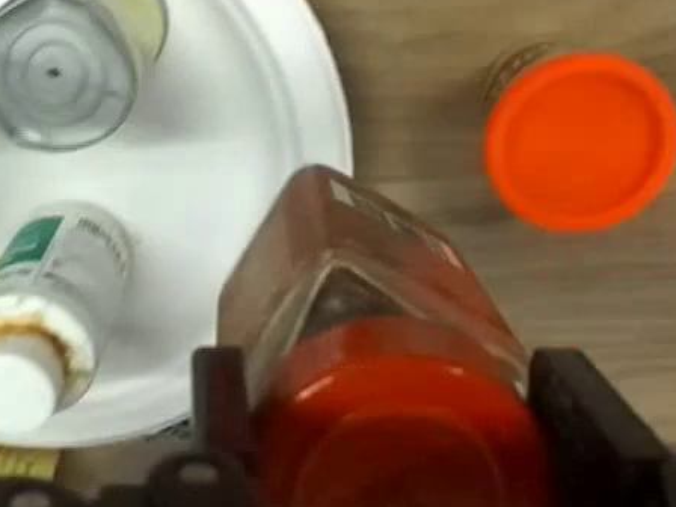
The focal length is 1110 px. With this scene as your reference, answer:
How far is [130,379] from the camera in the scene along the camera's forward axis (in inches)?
15.40

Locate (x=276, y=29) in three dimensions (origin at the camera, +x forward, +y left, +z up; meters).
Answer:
(0.330, 0.019, 0.067)

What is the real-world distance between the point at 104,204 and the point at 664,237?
18.8cm

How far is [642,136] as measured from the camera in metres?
0.318

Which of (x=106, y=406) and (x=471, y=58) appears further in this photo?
(x=106, y=406)

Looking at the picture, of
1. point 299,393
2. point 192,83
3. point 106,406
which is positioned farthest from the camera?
point 106,406

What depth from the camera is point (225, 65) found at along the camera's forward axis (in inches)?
13.88

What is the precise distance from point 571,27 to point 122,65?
0.479 ft

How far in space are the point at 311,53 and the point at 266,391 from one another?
18.7 centimetres

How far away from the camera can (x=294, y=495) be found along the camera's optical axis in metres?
0.158

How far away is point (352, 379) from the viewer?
0.510 ft

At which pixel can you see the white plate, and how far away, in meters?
[227, 58], 0.351 meters

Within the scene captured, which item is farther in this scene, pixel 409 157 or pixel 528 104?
pixel 409 157

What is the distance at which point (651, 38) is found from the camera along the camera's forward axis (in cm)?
35.8

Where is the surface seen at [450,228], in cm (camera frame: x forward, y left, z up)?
(38.4, -3.7, 0.8)

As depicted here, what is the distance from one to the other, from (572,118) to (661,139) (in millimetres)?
25

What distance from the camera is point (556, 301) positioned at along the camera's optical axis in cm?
39.6

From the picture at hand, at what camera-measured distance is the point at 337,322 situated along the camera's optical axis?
6.72 inches
